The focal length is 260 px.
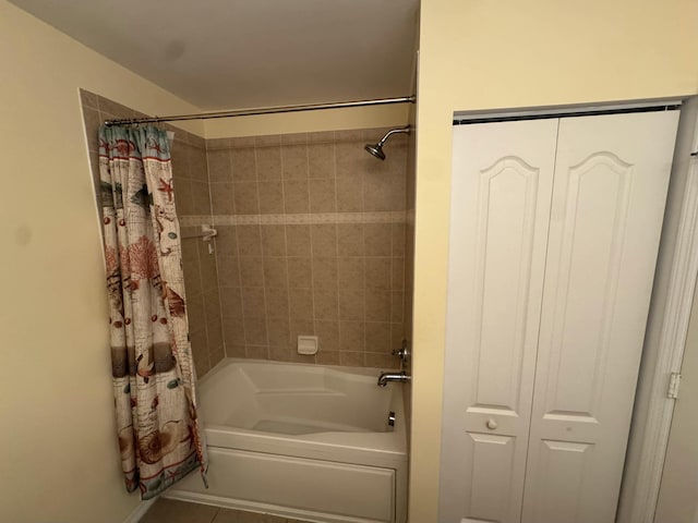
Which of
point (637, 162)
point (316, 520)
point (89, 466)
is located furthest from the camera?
point (316, 520)

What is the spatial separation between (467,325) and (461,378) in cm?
24

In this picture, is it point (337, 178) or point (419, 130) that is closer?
point (419, 130)

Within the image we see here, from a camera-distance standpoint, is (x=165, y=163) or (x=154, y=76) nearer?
(x=165, y=163)

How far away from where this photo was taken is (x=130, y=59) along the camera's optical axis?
129 centimetres

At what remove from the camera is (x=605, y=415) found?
105 centimetres

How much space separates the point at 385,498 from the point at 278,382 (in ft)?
3.79

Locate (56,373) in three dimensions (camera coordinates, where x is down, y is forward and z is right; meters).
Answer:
(0.46, 1.09, -1.21)

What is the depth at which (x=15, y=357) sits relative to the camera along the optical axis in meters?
0.96

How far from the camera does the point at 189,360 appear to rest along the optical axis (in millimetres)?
1344

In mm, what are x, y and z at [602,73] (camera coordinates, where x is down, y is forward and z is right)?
(-609, 853, 820)

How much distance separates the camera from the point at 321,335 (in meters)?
2.16

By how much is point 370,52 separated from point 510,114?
758 millimetres

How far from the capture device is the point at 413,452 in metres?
1.15

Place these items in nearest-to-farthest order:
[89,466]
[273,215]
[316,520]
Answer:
[89,466], [316,520], [273,215]

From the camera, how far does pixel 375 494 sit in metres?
1.37

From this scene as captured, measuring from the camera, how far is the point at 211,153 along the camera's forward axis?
2.05 m

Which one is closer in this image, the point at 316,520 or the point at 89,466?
the point at 89,466

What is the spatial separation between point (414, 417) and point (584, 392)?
675 mm

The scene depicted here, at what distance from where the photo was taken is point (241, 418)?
2.00m

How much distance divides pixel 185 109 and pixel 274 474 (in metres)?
2.36

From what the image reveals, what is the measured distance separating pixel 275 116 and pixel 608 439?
8.38 feet

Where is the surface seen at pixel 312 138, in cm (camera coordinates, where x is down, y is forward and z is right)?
(-90, 193, -27)
